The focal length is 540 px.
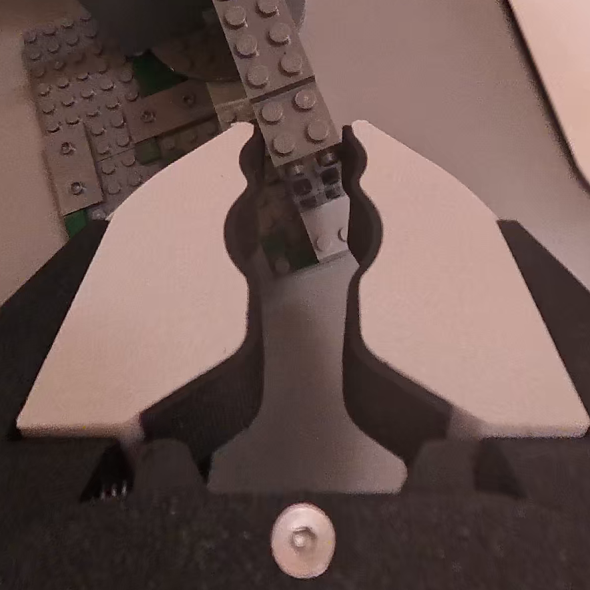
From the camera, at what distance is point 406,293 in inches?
3.24

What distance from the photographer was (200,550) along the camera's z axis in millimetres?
56

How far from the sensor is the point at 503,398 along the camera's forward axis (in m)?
0.071

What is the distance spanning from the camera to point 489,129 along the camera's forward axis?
0.199m

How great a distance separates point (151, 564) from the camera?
0.055m

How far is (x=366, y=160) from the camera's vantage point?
10.8 cm

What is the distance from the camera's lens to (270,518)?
0.190ft

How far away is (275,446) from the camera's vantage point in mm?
194
